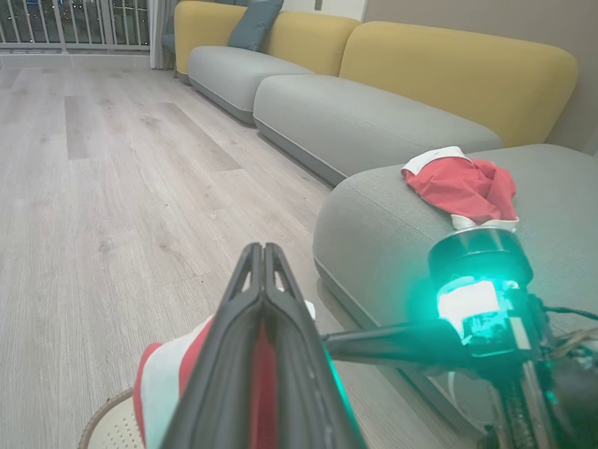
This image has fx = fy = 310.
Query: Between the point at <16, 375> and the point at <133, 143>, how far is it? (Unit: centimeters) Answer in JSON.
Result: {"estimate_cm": 126.9}
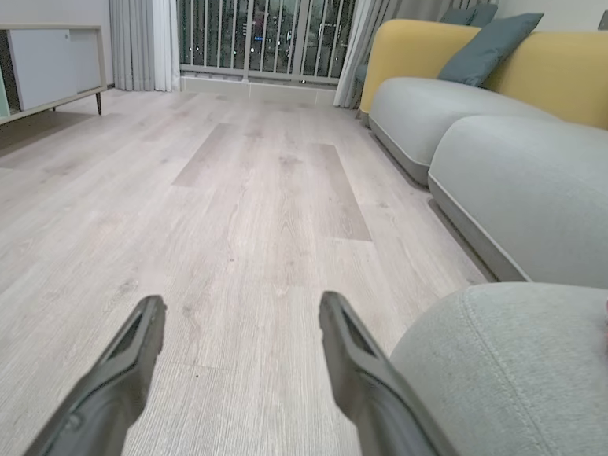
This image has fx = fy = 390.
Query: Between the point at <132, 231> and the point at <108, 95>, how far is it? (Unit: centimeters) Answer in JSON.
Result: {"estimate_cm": 259.4}
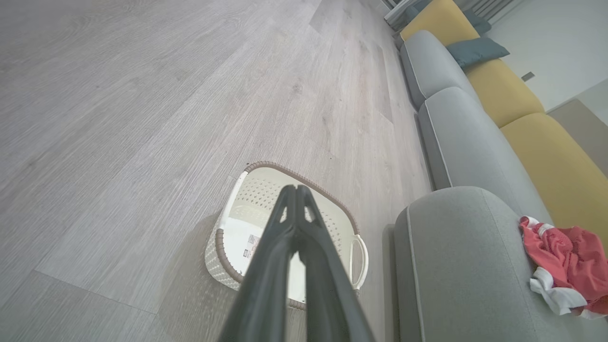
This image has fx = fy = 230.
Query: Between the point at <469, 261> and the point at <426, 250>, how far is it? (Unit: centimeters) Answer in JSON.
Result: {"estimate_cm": 11.3}
